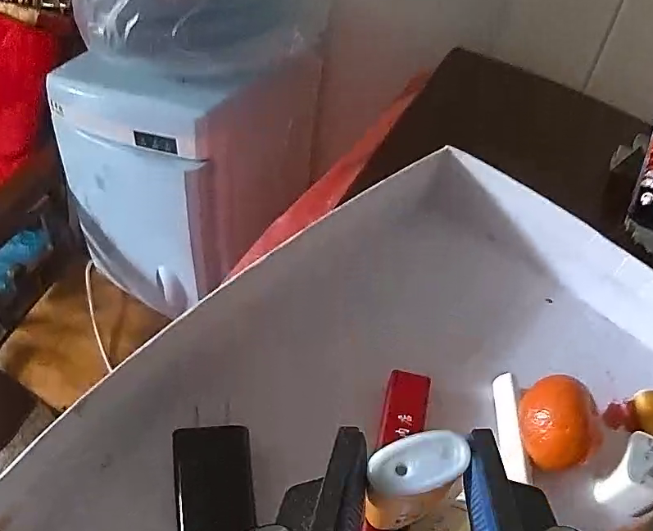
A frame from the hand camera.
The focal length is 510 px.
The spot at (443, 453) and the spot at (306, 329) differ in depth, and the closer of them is the spot at (443, 453).
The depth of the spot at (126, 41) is 17.4 inches.
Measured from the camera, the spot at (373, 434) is 7.9 inches away.
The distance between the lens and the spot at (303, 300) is 9.4 inches.
